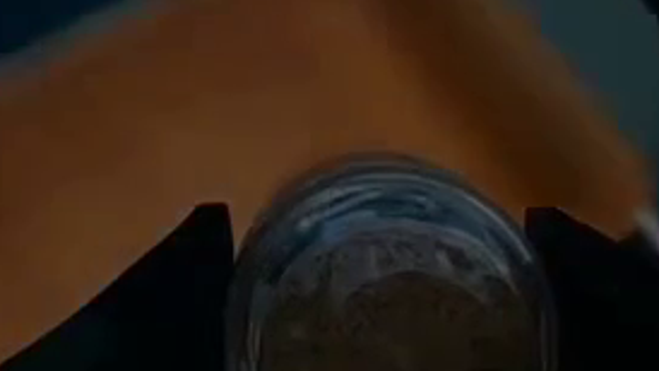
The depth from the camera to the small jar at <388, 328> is 0.08m.
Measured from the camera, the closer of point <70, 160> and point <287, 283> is point <287, 283>.
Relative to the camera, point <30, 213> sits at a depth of 0.25m.
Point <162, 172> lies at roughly 0.26m from the camera.
